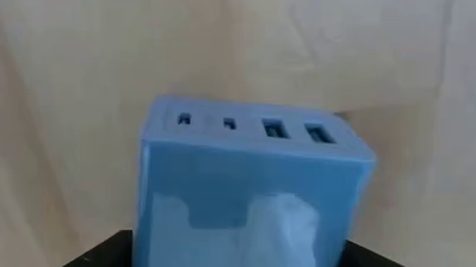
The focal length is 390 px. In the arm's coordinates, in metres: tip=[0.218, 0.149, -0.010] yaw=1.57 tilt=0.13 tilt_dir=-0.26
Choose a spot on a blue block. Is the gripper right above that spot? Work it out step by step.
Blue block: pixel (257, 168)
Spot straight below the gripper: (227, 246)
Offset right in the picture ≈ 0.003 m
Offset up in the picture ≈ 0.035 m
Picture right, in the arm's axes = (cos(yaw), sin(yaw)) = (cos(1.57), sin(1.57)) = (0.001, 1.000)
Picture up, in the arm's axes = (-sin(yaw), cos(yaw)) = (-1.000, 0.001)
Move = offset right · picture right + offset up · picture up = 0.003 · (0.001, 1.000) + 0.035 · (-1.000, 0.001) = (-0.035, 0.003) m
Goal = tip + move = (0.218, 0.149) + (-0.035, 0.003) = (0.183, 0.152) m
Distance to move = √((-0.035)² + 0.003²) = 0.035 m
Lined up (within 0.02 m)? 0.035 ≥ 0.02, so no
